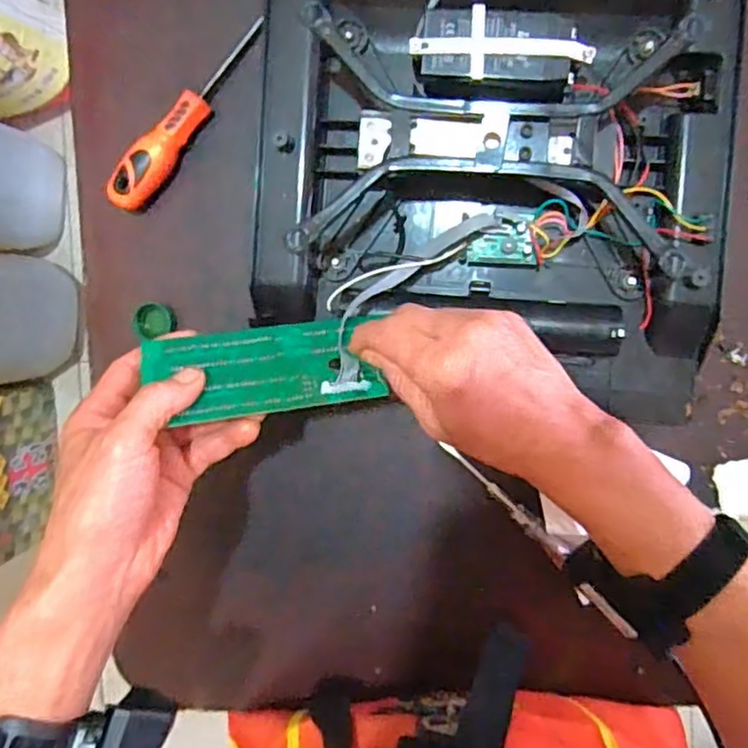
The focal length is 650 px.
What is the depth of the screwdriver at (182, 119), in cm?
50.9
